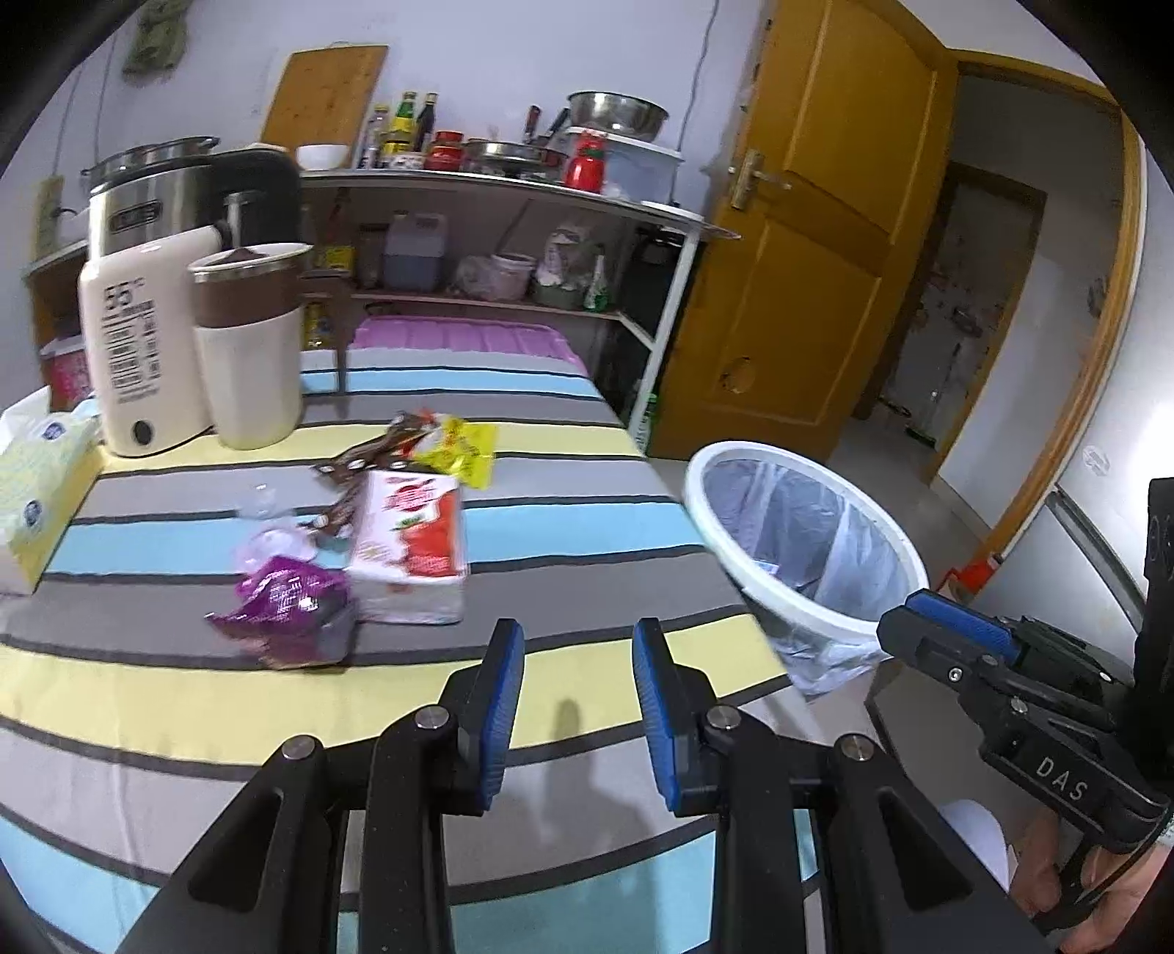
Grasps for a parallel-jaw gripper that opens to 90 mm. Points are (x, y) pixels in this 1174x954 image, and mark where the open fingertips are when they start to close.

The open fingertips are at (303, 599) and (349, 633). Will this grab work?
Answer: No

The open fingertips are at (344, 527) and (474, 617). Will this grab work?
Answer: Yes

